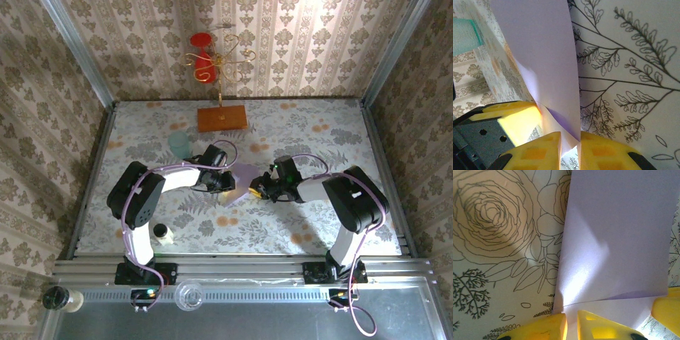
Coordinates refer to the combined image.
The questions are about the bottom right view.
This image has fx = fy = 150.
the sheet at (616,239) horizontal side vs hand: right
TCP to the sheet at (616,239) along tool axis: 2.6 centimetres
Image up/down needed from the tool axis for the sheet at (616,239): up
